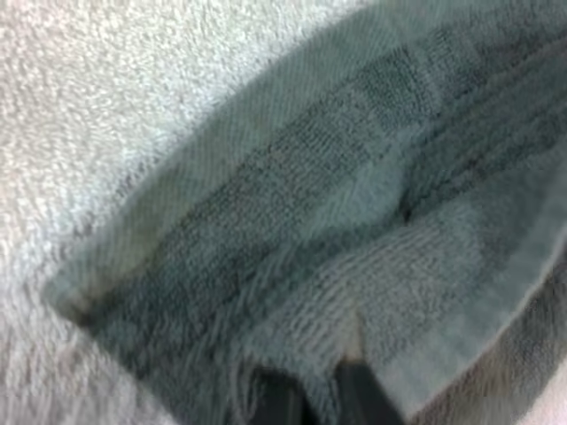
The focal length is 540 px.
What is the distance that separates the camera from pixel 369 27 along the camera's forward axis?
175 mm

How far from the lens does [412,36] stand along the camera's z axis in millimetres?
181

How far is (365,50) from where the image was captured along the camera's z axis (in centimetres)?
17.2

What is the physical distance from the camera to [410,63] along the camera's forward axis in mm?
177

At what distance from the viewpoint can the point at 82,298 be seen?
0.113 metres
